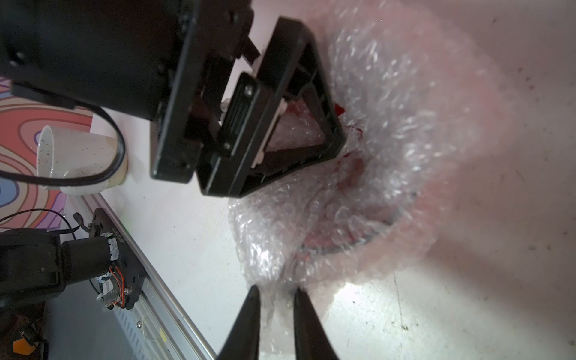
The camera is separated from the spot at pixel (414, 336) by 14cm.
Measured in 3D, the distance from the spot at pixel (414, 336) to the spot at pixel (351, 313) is 4cm.
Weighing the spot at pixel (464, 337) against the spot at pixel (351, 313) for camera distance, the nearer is the spot at pixel (464, 337).
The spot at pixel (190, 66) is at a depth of 7cm.
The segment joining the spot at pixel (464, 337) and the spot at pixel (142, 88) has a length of 22cm.
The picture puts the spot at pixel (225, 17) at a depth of 7cm.
